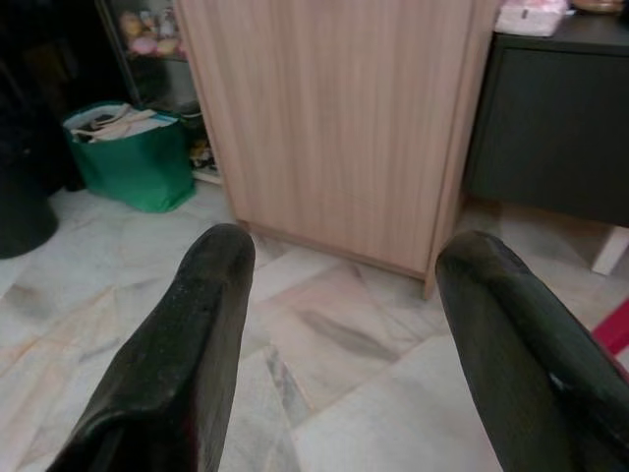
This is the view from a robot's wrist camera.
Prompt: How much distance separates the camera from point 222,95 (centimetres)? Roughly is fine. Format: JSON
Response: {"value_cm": 88}

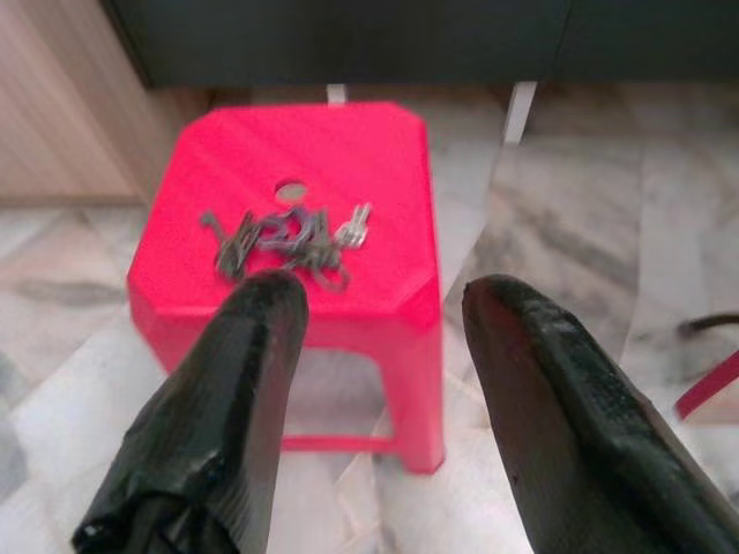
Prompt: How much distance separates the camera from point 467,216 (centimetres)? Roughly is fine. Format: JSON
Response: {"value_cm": 99}

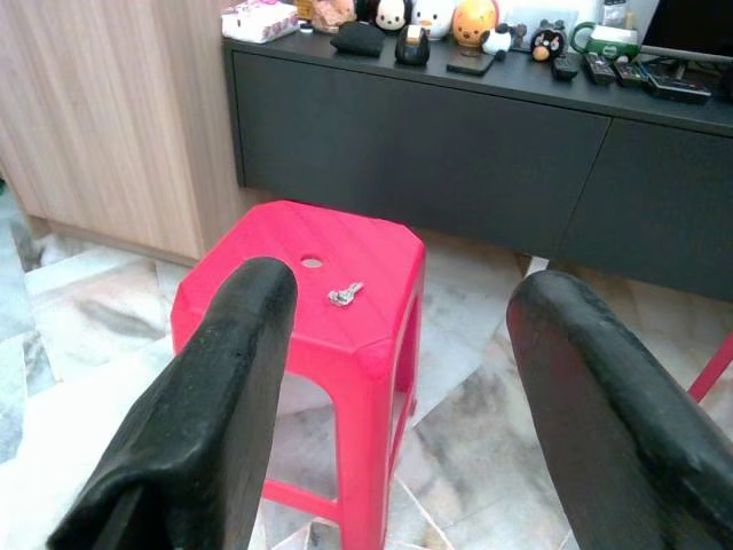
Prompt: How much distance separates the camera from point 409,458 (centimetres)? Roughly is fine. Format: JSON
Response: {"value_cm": 89}

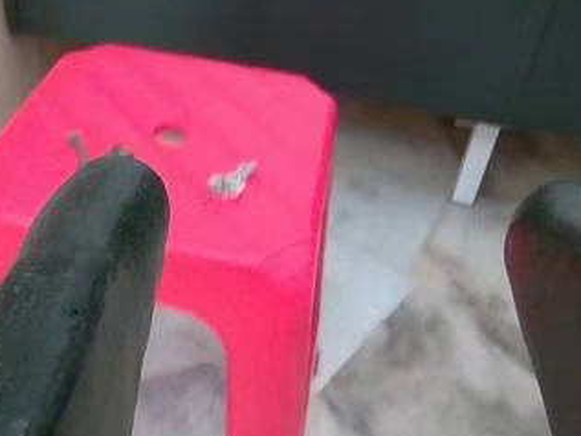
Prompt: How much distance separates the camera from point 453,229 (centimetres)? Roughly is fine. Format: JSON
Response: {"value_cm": 127}

